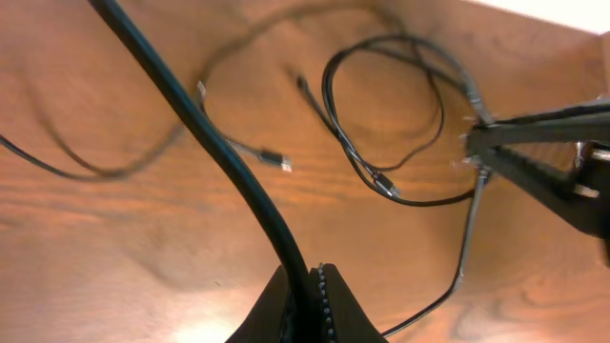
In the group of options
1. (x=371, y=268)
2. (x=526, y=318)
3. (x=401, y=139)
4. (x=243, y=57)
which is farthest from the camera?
(x=526, y=318)

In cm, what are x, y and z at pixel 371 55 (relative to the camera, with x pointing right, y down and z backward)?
(9.5, -17.3, -46.0)

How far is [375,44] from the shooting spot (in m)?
0.466

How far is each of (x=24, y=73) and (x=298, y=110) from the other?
0.927 feet

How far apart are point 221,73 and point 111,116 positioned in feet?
0.417

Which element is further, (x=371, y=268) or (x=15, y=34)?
(x=371, y=268)

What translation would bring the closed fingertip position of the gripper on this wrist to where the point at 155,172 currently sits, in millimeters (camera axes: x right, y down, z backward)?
(-161, -33, -234)

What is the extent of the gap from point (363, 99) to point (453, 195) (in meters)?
0.214

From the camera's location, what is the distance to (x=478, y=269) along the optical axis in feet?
1.638

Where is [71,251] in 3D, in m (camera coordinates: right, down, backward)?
(-0.226, 0.076, -0.292)

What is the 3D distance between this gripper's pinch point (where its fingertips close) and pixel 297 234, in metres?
0.293

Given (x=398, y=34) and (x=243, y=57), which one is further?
(x=398, y=34)

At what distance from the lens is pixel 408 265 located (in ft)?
1.459

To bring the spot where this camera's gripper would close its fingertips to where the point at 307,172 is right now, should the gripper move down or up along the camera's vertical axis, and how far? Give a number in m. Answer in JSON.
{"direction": "up", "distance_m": 0.032}

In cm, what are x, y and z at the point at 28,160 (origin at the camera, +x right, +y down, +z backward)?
(-26.2, -1.1, -28.7)

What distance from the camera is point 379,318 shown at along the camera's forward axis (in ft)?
1.368

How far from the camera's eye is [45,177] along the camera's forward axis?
0.291m

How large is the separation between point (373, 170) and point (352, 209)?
0.214 ft

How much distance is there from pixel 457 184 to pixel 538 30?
1.393 ft

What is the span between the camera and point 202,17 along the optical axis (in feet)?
1.204

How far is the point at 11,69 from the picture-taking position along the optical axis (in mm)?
290

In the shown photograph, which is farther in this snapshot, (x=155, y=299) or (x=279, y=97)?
(x=279, y=97)

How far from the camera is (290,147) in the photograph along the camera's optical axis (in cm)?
39.3

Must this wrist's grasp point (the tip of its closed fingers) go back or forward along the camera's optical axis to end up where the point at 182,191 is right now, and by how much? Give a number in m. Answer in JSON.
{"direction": "forward", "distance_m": 0.242}

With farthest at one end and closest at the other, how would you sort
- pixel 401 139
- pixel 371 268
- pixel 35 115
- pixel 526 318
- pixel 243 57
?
pixel 526 318 → pixel 401 139 → pixel 371 268 → pixel 243 57 → pixel 35 115

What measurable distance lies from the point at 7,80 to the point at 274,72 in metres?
0.265

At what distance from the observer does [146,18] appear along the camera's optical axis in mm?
342
